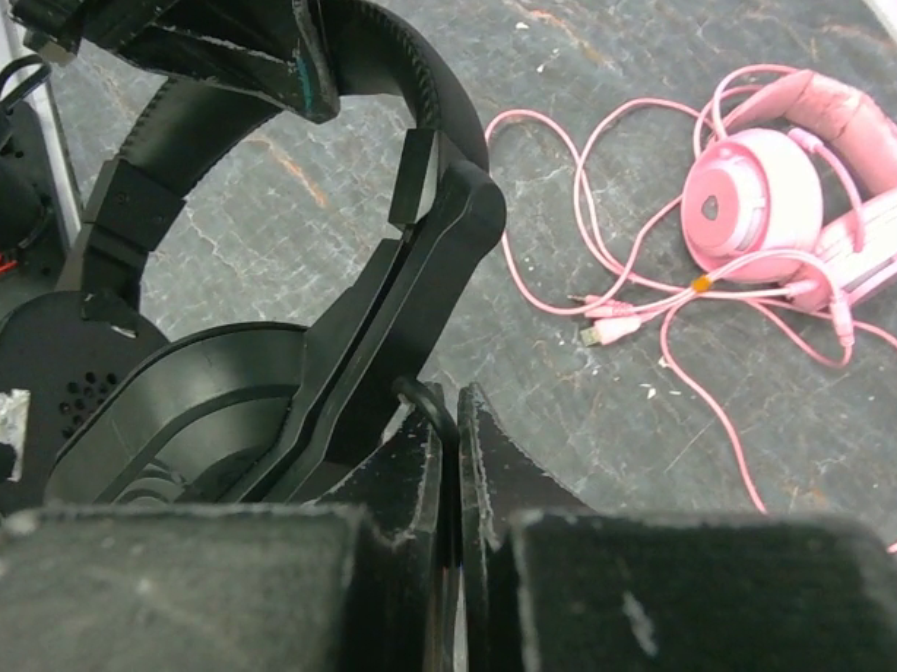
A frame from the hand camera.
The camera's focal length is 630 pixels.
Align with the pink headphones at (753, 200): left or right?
Going by the photo, right.
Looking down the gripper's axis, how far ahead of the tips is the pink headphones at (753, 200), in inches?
About 9.2 inches.
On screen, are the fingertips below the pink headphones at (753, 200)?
Yes.
